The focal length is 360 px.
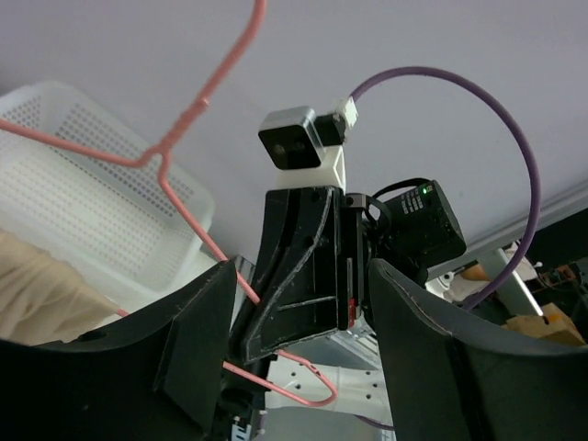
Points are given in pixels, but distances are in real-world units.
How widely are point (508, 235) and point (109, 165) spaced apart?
0.765 m

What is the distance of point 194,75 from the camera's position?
1.873 feet

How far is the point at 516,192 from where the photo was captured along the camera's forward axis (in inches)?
25.22

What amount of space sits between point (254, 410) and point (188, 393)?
0.559 metres

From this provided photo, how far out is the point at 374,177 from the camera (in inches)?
25.55

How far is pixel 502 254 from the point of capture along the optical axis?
0.887 metres

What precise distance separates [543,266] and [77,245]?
90.8 cm

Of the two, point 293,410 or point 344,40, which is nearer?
point 344,40

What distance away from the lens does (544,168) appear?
1.978 feet

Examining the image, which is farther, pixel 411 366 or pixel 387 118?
pixel 387 118

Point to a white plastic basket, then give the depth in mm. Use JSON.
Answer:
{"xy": [84, 193], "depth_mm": 631}

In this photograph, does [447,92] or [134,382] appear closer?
[134,382]

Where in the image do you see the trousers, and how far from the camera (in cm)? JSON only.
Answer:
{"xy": [46, 294], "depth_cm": 23.2}

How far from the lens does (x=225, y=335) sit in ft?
0.418

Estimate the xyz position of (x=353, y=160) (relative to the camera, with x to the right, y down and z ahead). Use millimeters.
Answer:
(96, -107, 631)

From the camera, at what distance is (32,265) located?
0.735ft

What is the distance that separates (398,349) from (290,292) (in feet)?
0.435

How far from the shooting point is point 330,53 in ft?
1.716

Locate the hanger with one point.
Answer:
[183, 123]

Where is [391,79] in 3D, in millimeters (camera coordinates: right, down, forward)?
(139, -212, 535)
